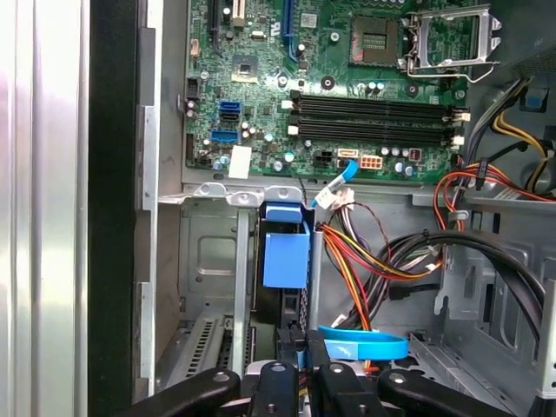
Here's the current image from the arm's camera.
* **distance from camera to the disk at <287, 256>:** 6.5 in.
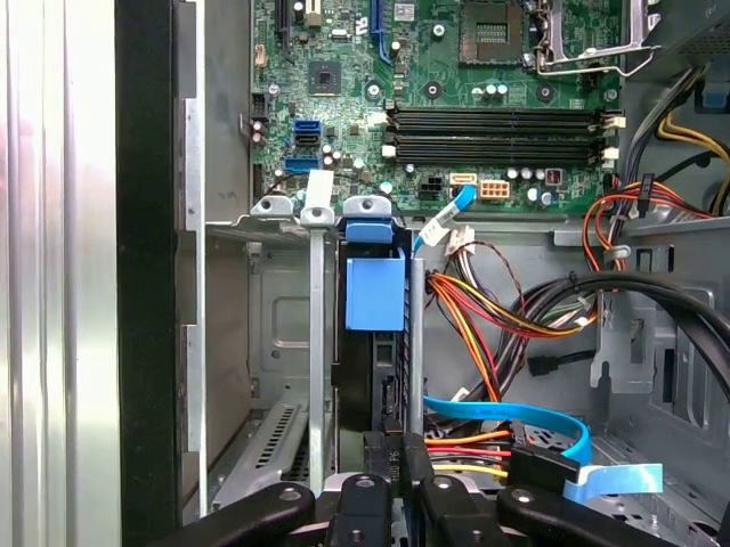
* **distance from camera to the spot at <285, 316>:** 12.7 in.
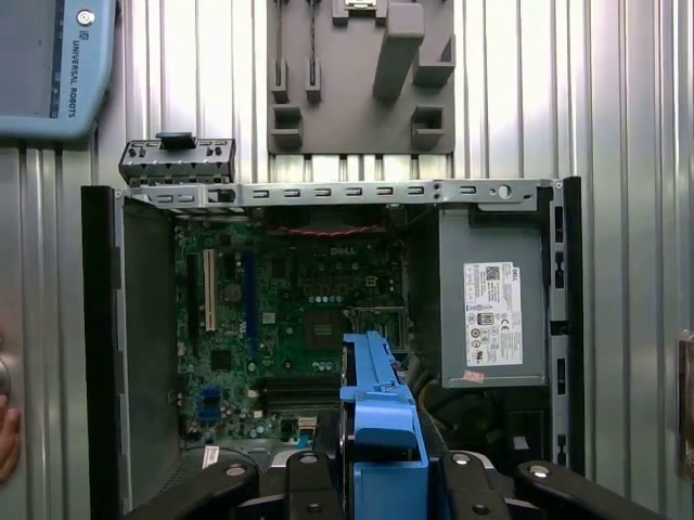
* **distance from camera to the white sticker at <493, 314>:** 12.7 in.
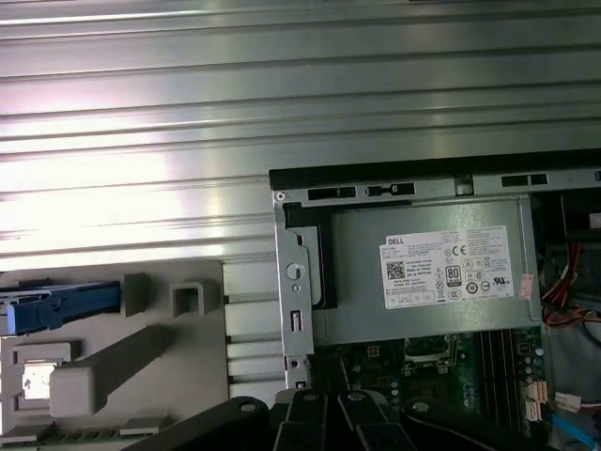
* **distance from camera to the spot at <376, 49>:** 15.2 in.
